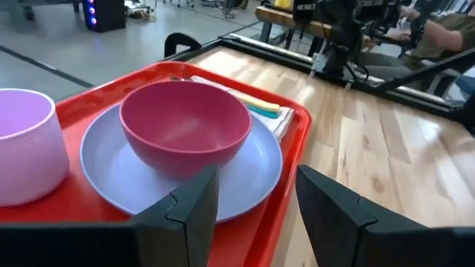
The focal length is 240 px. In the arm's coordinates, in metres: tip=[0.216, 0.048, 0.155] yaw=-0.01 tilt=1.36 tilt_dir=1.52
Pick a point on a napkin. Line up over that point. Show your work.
Napkin: pixel (277, 124)
Where the gripper would land: below the image
Error right in the image ≈ 0.082 m
Error up in the image ≈ 0.291 m
Image right, in the arm's axes = (cos(yaw), sin(yaw)) = (cos(-0.01), sin(-0.01)) = (1.000, -0.010)
Image up, in the arm's axes = (-sin(yaw), cos(yaw)) = (0.010, 1.000)
Move = error right × image right + error up × image up = 0.082 × (1.000, -0.010) + 0.291 × (0.010, 1.000) = (0.085, 0.290) m
New position = tip + move = (0.216, 0.048) + (0.085, 0.290) = (0.301, 0.338) m
Length of the move = √(0.085² + 0.290²) = 0.302 m
Already lined up (within 0.02 m)? 0.302 ≥ 0.02, so no
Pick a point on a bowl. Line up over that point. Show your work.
Bowl: pixel (187, 122)
Where the gripper would land: below the image
Error right in the image ≈ -0.066 m
Error up in the image ≈ 0.213 m
Image right, in the arm's axes = (cos(yaw), sin(yaw)) = (cos(-0.01), sin(-0.01)) = (1.000, -0.010)
Image up, in the arm's axes = (-sin(yaw), cos(yaw)) = (0.010, 1.000)
Move = error right × image right + error up × image up = -0.066 × (1.000, -0.010) + 0.213 × (0.010, 1.000) = (-0.064, 0.214) m
New position = tip + move = (0.216, 0.048) + (-0.064, 0.214) = (0.152, 0.262) m
Length of the move = √((-0.064)² + 0.214²) = 0.223 m
Already lined up (within 0.02 m)? 0.223 ≥ 0.02, so no
